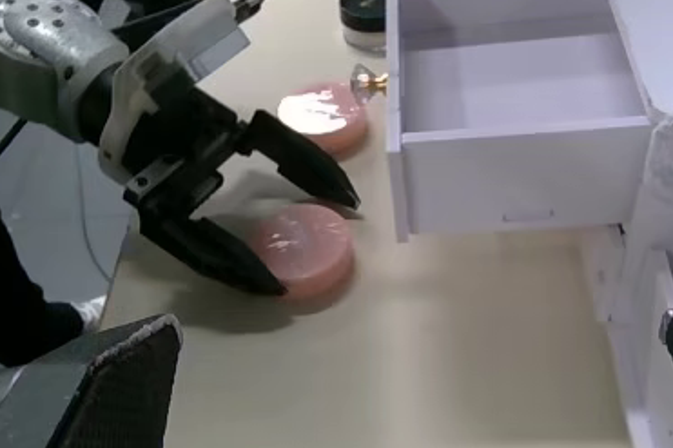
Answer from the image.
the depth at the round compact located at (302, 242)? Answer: Roughly 34.9 cm
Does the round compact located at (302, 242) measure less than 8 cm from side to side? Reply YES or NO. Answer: YES
